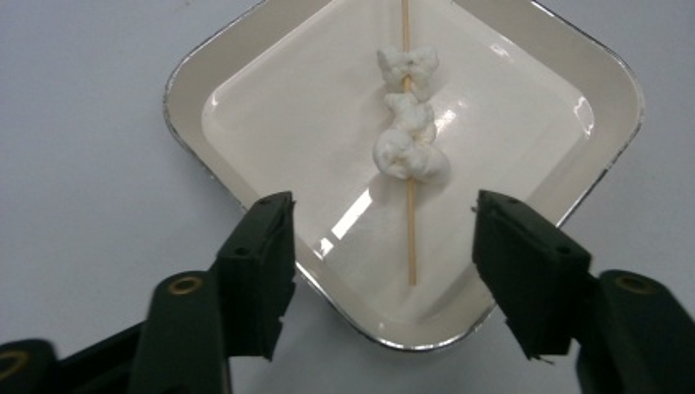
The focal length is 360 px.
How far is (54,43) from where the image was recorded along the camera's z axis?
172 mm

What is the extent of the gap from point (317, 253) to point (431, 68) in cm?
9.3

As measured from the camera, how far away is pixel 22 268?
5.36 inches

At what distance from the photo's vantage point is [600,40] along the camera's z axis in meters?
0.172

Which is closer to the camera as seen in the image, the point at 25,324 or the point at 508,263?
the point at 508,263

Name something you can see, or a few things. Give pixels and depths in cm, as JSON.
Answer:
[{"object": "thin wooden skewer", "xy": [412, 217], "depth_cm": 13.9}, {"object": "white square tray", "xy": [189, 82], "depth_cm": 14.8}]

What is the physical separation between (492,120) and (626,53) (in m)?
0.081

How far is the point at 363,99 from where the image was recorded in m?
0.159

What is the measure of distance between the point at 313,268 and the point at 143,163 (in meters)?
0.088

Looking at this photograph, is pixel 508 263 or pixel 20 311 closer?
pixel 508 263

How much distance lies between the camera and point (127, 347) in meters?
0.061

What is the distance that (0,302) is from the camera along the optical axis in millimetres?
132

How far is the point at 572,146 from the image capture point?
0.149 meters

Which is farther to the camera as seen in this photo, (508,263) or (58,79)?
(58,79)

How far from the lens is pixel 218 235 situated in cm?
14.0

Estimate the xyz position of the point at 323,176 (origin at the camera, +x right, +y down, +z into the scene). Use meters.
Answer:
(-0.010, -0.009, 0.147)

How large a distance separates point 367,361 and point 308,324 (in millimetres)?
25

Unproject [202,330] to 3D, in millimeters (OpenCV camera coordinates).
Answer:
(-22, 20, 54)
